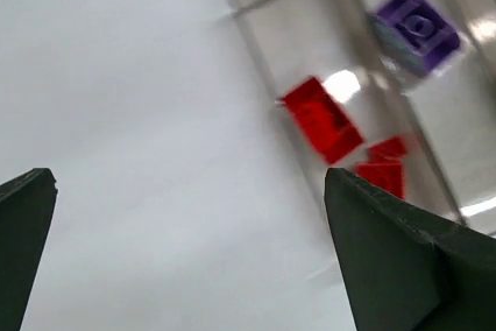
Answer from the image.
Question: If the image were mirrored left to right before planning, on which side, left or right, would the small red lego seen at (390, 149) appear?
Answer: left

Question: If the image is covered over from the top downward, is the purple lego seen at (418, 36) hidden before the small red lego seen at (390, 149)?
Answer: yes

